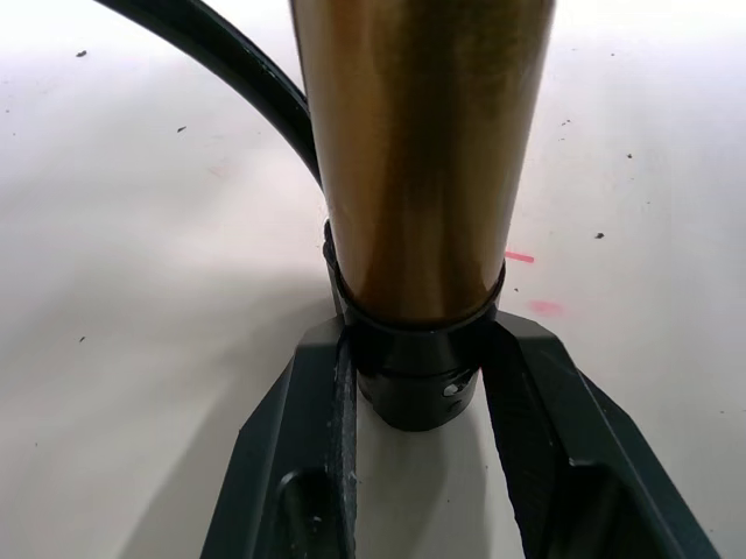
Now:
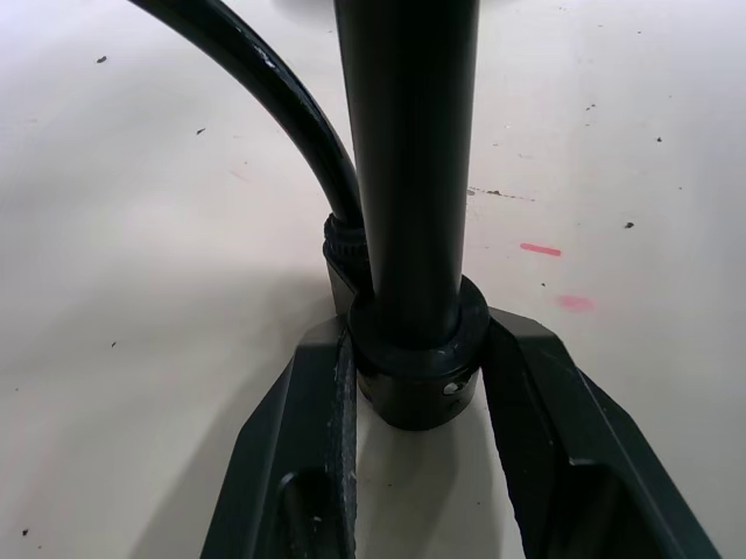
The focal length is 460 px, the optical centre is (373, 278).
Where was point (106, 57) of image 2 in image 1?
[86, 51]
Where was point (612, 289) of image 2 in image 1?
[584, 296]
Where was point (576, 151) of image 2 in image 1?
[551, 164]
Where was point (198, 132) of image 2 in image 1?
[178, 130]
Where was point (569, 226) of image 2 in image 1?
[543, 234]
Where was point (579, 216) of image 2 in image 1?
[553, 225]
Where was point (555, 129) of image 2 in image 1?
[531, 142]
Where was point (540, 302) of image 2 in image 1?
[514, 306]
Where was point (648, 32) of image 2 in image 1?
[620, 56]
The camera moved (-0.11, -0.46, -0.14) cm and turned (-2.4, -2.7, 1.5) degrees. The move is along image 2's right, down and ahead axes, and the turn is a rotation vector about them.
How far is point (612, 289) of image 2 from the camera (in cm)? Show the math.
In image 1: (584, 296)
Lens distortion: small
Corrected for the turn = (584, 296) rotated by (2.4, 2.7, -1.5) degrees = (611, 271)
Parallax in y = 271 - 289 = -18 px
Pixels from centre = 271 - 278 = -7 px
Depth = (focal length * move down - pixels from centre * move ahead) / parallax = (460 * (-0.46) - (-7) * (-0.14)) / (-18) = (-211.6 - 0.98) / (-18) = -212.58 / (-18) = 11.8 cm
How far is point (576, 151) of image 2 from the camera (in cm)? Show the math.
In image 1: (551, 164)
Lens distortion: small
Corrected for the turn = (551, 164) rotated by (2.4, 2.7, -1.5) degrees = (575, 136)
Parallax in y = 136 - 151 = -15 px
Pixels from centre = 136 - 278 = -142 px
Depth = (focal length * move down - pixels from centre * move ahead) / parallax = (460 * (-0.46) - (-142) * (-0.14)) / (-15) = (-211.6 - 19.88) / (-15) = -231.48 / (-15) = 15.4 cm
